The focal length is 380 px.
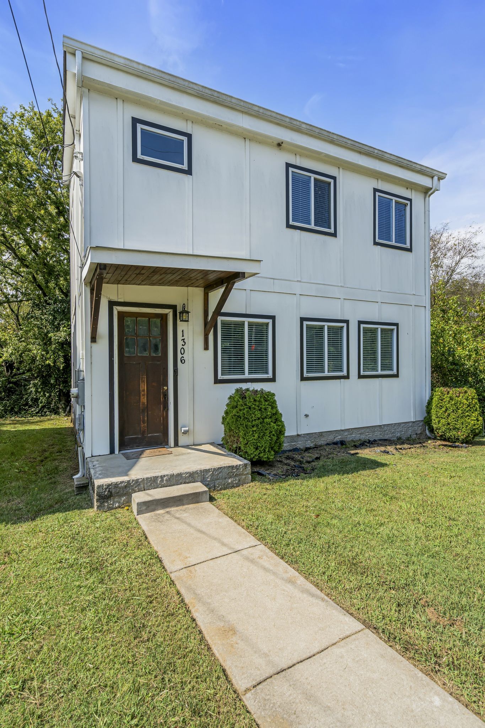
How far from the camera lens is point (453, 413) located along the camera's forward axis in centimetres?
840

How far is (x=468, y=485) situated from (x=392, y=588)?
336 centimetres

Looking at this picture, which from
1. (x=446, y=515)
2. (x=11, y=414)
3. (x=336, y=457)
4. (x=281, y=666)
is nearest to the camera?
(x=281, y=666)

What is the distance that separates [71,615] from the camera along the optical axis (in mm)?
2557

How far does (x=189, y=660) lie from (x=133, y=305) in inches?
188

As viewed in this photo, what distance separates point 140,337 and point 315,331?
3.54 m

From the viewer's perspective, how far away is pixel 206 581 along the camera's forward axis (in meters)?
2.94

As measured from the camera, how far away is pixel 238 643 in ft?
7.51

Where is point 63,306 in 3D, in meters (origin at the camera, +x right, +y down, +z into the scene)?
(-6.06, -1.93, 12.73)

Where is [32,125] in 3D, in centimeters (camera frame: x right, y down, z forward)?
(-777, -883, 1392)

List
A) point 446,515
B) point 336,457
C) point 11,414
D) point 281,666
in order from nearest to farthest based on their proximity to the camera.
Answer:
1. point 281,666
2. point 446,515
3. point 336,457
4. point 11,414

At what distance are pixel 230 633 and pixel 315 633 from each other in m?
0.54

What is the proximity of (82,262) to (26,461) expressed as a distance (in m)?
3.78

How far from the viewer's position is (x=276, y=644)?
2279 millimetres

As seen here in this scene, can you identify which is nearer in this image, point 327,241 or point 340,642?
point 340,642

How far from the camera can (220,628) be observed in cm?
243

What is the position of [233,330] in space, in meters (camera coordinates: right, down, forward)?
(-0.15, -0.60, 6.75)

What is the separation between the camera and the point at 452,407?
27.6 feet

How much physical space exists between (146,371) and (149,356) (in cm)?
25

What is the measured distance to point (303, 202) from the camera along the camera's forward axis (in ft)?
24.5

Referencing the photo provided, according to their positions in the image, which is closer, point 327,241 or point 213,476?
point 213,476

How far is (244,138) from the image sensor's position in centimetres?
671

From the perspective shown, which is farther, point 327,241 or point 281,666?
point 327,241
